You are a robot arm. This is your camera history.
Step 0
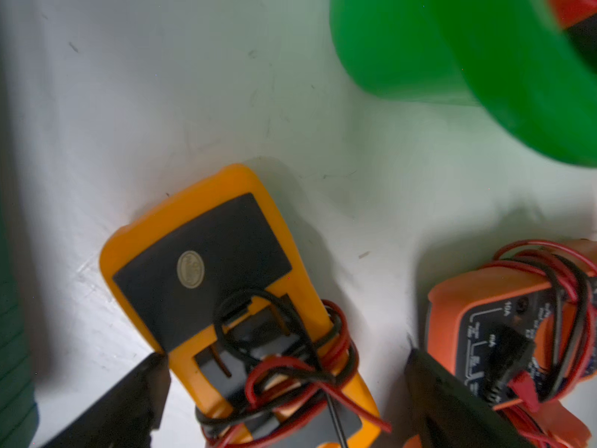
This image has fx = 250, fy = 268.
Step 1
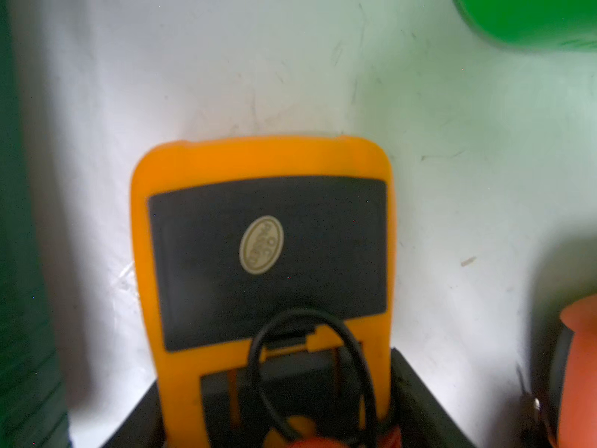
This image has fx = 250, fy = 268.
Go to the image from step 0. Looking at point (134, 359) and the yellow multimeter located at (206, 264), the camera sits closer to the yellow multimeter located at (206, 264).
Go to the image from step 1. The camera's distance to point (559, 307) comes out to 13.5 cm.
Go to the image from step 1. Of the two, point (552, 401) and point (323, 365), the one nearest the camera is point (323, 365).
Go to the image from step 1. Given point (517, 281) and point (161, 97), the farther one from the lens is point (517, 281).
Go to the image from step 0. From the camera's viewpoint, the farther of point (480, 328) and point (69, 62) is point (480, 328).
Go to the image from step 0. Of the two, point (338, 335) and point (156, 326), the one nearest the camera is point (156, 326).
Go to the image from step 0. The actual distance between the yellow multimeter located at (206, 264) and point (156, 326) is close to 2.6 cm.
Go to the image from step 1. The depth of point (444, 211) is 10.9 cm.
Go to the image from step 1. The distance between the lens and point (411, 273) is 11.1 cm.
